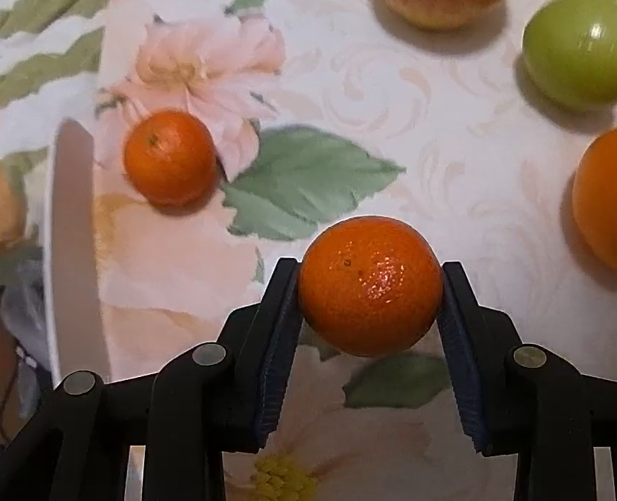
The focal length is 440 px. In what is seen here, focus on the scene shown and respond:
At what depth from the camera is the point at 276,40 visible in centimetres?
19.1

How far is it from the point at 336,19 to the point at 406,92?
0.176 feet

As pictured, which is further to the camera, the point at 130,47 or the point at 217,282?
the point at 130,47

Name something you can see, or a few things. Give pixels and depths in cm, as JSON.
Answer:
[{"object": "small mandarin", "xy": [369, 286], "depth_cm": 10.2}, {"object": "floral desk", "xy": [375, 94], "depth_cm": 18.0}]

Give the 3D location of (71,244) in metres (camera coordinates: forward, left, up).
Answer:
(0.145, 0.086, -0.002)

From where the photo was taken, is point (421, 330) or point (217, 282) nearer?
point (421, 330)

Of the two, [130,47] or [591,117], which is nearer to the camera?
[591,117]

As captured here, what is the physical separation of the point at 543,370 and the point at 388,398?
8.3cm

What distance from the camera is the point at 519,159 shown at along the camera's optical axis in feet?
0.549

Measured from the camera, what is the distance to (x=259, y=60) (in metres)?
0.189

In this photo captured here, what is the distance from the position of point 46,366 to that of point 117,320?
1.651 ft

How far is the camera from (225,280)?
16.4cm

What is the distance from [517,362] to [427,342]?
7.8 cm

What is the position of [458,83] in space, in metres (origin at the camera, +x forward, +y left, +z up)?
(0.179, -0.066, 0.073)

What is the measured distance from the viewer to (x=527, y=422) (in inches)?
2.69

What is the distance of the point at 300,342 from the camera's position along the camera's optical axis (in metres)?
0.157

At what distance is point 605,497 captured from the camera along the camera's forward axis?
0.397ft

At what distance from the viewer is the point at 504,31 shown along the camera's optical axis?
18.5cm
